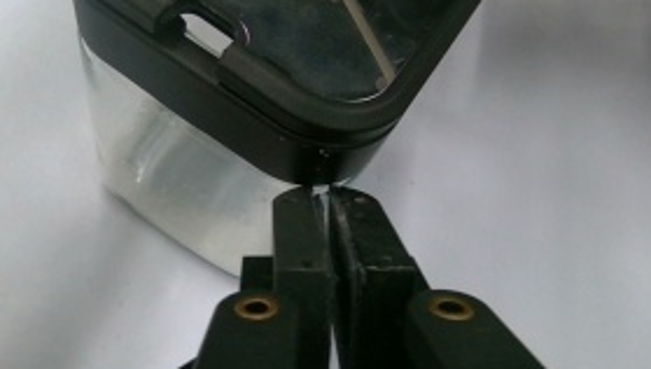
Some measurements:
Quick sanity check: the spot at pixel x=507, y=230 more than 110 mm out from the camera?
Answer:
Yes.
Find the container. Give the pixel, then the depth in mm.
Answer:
x=267, y=36, 97 mm
